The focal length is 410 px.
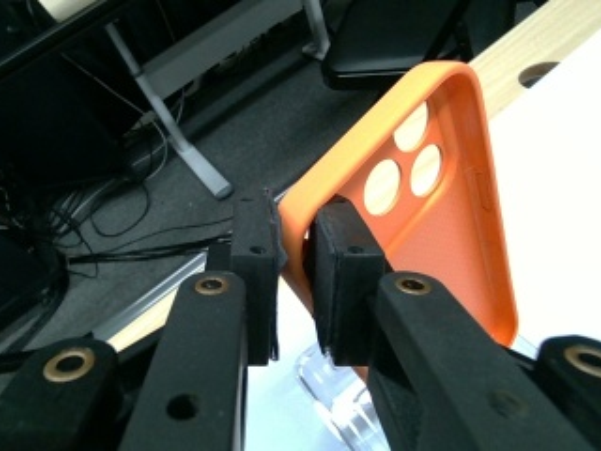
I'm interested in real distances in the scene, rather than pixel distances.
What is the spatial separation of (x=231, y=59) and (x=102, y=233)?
1090 millimetres

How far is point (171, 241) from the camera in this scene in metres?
1.343

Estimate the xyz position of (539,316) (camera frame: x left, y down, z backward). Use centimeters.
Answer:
(-15.3, 5.9, -27.6)

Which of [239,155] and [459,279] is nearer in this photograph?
[459,279]

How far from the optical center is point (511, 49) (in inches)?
19.25

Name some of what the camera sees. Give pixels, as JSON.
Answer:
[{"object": "orange phone case", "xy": [440, 217]}]

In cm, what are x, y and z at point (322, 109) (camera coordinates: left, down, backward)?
(-7.9, -44.0, -156.1)

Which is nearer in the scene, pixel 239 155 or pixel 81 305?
pixel 81 305

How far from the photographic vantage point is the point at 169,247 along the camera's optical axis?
52.06 inches

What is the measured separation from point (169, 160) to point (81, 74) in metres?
0.455

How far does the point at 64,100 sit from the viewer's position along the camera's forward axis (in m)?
1.297

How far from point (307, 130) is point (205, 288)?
4.832 feet

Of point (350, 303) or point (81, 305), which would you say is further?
point (81, 305)

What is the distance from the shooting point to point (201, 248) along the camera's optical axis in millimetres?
1282

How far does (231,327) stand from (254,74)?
6.443 ft

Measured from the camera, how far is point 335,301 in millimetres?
86

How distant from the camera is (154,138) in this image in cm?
176.8

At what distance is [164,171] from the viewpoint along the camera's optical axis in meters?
1.595
